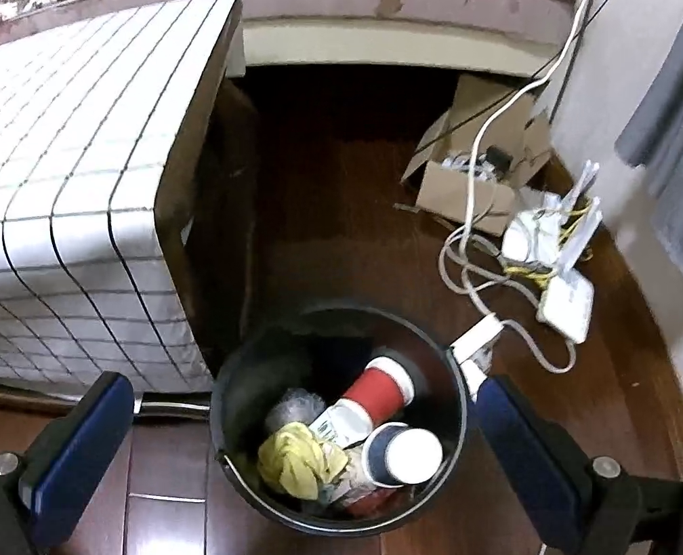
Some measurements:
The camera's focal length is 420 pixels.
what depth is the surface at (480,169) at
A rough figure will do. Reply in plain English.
Looks like 90 centimeters.
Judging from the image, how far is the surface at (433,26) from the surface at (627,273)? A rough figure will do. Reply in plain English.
Best guess: 63 centimeters.
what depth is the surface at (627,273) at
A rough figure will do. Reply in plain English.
Looks like 71 centimeters.
